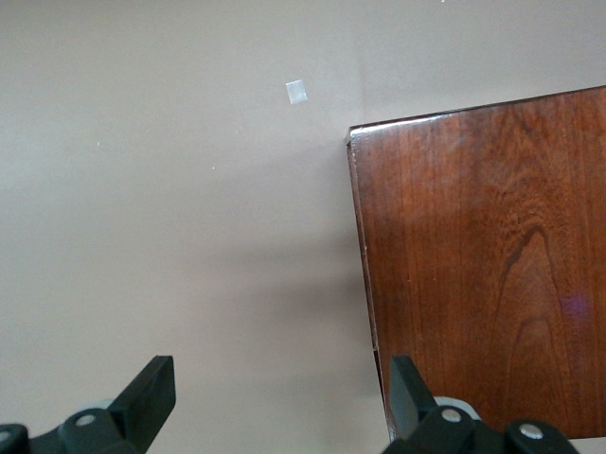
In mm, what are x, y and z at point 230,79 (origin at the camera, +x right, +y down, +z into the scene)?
(-109, -220, 530)

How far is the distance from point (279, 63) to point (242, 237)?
262mm

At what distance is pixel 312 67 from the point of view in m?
0.519

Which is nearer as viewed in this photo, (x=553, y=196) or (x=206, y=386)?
(x=553, y=196)

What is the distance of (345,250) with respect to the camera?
0.567 meters

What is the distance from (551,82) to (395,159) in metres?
0.337

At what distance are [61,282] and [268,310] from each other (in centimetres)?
35.4

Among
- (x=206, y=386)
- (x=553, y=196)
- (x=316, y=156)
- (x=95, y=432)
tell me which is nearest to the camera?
(x=95, y=432)

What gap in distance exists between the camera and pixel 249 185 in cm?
55.9

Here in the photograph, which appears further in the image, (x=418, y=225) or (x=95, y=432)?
(x=418, y=225)

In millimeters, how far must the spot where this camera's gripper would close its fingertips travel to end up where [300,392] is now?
500

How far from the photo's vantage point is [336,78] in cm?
52.0

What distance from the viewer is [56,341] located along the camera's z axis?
63.4cm

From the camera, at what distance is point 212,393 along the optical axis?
0.631m

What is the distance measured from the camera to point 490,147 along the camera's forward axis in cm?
32.3

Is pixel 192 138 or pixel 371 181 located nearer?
pixel 371 181

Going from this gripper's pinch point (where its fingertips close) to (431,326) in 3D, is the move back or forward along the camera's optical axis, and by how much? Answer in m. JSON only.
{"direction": "forward", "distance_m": 0.197}

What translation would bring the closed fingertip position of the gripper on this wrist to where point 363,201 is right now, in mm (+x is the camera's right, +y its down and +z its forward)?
(63, -89, 177)

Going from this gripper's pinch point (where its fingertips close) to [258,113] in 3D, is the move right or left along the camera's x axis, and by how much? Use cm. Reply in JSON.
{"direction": "left", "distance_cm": 6.0}

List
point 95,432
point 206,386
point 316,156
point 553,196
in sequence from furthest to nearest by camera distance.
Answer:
point 206,386 > point 316,156 > point 553,196 > point 95,432

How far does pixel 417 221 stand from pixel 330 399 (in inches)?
16.02

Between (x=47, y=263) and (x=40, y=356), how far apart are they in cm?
17.4

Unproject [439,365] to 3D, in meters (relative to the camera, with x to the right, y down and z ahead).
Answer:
(0.135, 0.136, 0.368)

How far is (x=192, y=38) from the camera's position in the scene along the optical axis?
0.523m

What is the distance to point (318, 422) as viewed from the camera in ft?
2.055

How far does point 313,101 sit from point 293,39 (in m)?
0.090

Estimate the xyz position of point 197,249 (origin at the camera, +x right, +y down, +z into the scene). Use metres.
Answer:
(-0.173, 0.029, 0.584)
